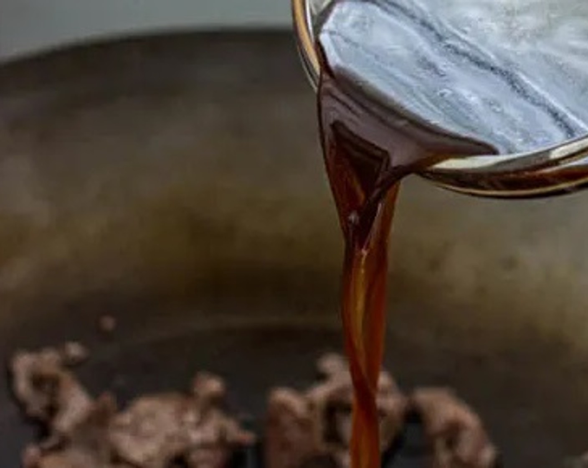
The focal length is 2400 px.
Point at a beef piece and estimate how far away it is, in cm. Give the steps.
Location: (49, 390)
Opposite edges: (19, 353), (76, 424)
Size in the image = sqrt((76 - 19)^2 + (424 - 353)^2) = 91 px
Real size: about 2.8 cm
Distance from the camera = focal length * real size / size in the image = 2400 * 2.8 / 91 = 73.8 cm
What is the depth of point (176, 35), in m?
0.78
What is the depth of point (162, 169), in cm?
77.2
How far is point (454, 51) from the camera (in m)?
0.62
